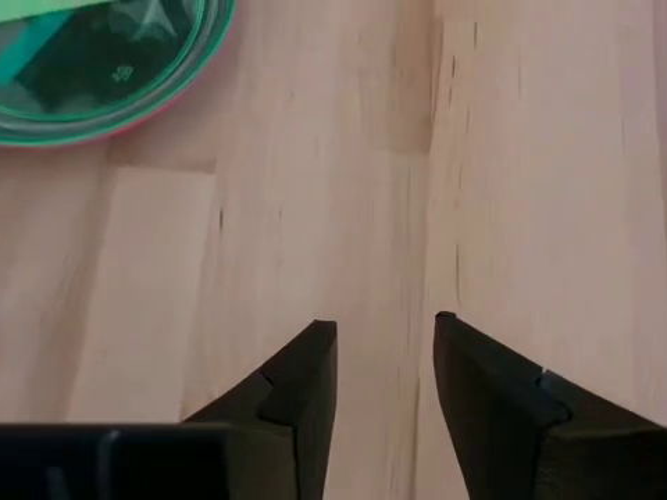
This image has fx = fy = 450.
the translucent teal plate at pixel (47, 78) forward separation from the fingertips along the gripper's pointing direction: 10.6 centimetres
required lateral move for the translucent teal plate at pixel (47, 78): Left
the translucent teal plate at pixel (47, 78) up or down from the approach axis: Up
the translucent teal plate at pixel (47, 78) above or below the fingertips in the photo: Above
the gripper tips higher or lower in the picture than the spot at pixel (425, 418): Higher
